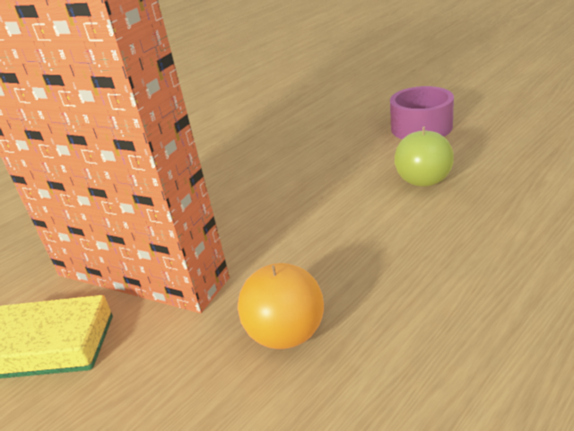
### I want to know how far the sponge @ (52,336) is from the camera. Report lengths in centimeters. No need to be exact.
51 cm

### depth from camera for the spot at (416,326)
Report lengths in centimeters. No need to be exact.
50 cm

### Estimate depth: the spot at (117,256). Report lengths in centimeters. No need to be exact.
56 cm

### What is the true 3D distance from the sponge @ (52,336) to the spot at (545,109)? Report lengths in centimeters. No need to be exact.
74 cm

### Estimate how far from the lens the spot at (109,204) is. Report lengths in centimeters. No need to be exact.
52 cm

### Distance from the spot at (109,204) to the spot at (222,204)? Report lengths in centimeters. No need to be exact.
22 cm

